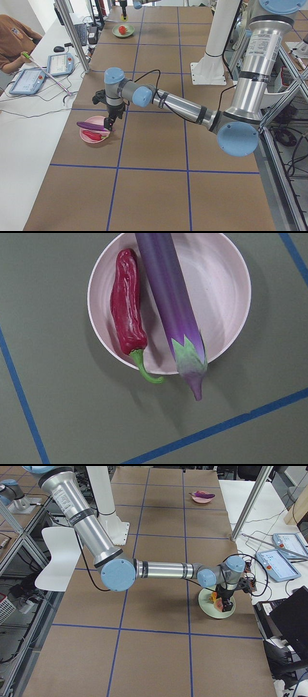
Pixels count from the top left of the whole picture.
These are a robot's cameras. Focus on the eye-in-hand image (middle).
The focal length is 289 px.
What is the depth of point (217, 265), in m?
0.37
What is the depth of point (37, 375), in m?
0.41
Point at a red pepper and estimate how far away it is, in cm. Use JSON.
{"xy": [128, 305], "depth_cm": 35.2}
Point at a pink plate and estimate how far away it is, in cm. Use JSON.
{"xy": [223, 293], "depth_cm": 36.7}
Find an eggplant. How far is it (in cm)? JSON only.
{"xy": [166, 293], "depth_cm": 33.1}
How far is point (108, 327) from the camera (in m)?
0.38
